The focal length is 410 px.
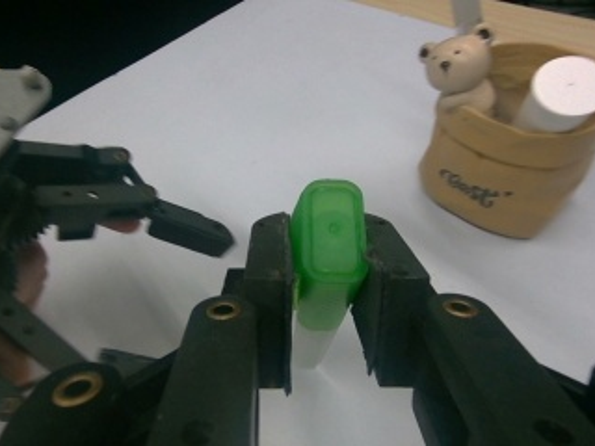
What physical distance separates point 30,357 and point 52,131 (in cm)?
33.2

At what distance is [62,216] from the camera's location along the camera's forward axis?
166 millimetres

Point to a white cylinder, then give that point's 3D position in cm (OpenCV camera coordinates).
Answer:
(566, 88), at (10.4, -5.2, 15.9)

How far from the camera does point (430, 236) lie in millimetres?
242

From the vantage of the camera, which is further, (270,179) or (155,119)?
(155,119)

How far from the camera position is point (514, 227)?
21.9cm

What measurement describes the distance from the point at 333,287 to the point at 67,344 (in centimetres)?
11.3

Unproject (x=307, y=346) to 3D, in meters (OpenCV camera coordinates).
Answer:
(0.004, 0.045, 0.147)

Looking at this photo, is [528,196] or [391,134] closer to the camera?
[528,196]

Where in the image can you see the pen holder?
[525, 162]

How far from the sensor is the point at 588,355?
186 mm

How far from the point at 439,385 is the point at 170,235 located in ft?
0.488

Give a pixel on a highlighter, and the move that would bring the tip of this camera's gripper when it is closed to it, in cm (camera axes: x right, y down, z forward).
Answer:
[328,244], offset (0.2, -0.2, -2.4)

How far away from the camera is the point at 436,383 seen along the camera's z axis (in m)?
0.068

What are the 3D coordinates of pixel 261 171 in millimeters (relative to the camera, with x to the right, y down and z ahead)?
(-28, -39, 306)

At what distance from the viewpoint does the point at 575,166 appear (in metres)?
0.186

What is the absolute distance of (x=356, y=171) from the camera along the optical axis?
287mm

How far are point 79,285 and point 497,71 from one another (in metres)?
0.290

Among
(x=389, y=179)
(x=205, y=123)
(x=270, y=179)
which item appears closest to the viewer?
(x=389, y=179)

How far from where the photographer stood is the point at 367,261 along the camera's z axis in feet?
0.284
